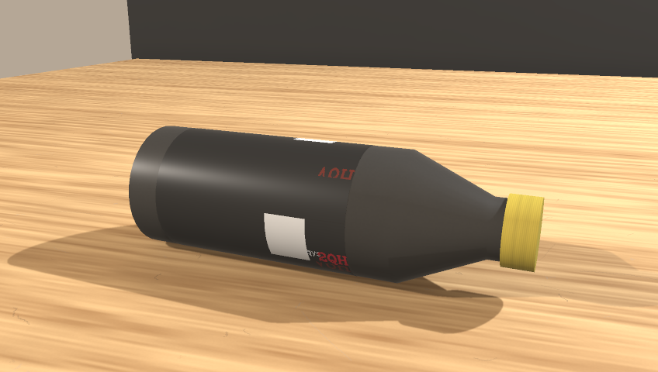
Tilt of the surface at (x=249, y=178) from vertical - 33°
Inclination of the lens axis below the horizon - 17°
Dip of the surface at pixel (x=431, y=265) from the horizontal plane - 57°
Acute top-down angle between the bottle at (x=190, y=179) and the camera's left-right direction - 22°
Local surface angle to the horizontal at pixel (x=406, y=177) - 43°
